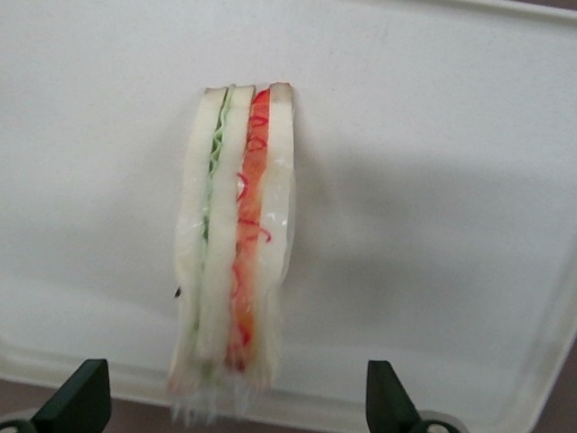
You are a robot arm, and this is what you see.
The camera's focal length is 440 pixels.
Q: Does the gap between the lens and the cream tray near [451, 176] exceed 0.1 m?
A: yes
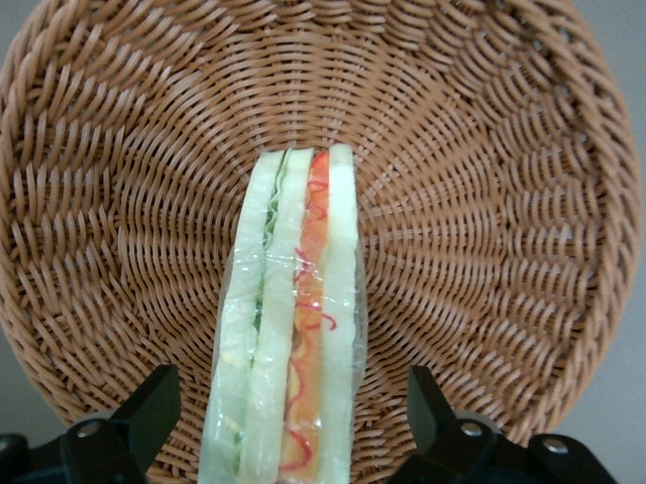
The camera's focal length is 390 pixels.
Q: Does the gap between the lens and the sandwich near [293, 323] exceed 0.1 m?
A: yes
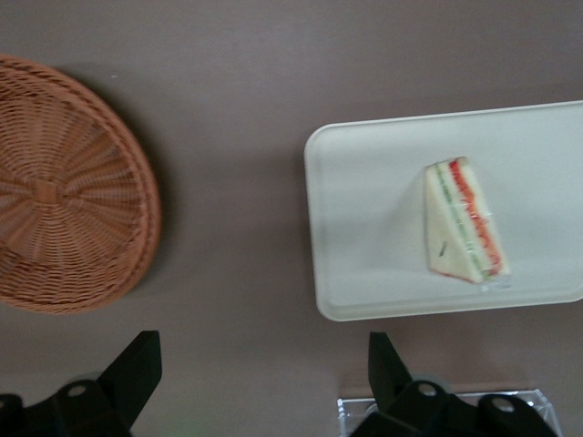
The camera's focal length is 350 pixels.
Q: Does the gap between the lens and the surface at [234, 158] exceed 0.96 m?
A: no
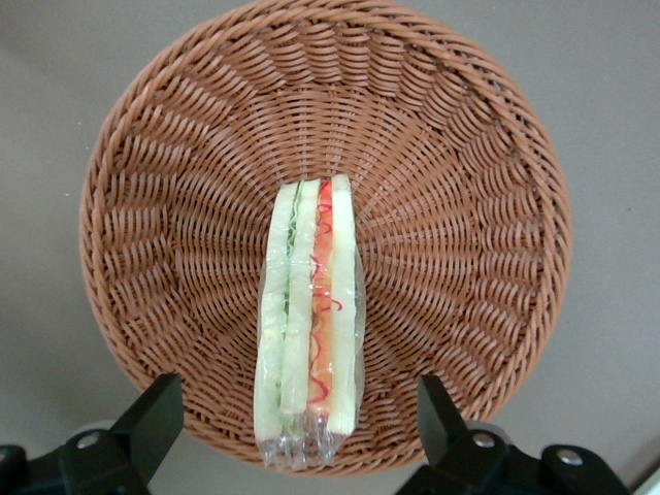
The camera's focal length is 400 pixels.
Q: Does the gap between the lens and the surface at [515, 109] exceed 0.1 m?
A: yes
